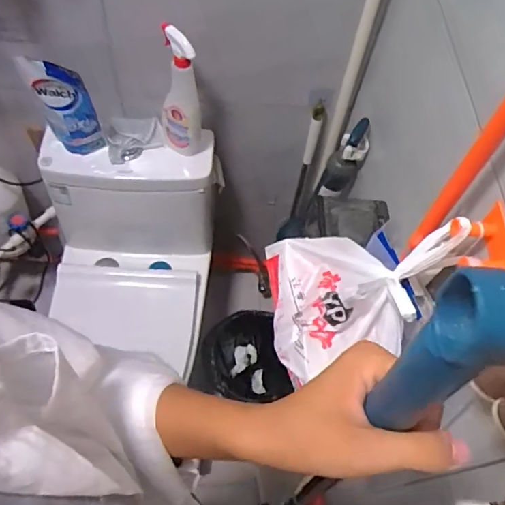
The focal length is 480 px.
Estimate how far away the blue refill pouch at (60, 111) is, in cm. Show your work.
Opposite edges: (36, 60), (88, 154)
Physical size ≈ 22.1 cm
Size in the image = √((88 − 36)² + (154 − 60)²) = 107 px
Distance from the camera = focal length × physical size ÷ size in the image = 480 × 22.1 ÷ 107 = 99.1 cm
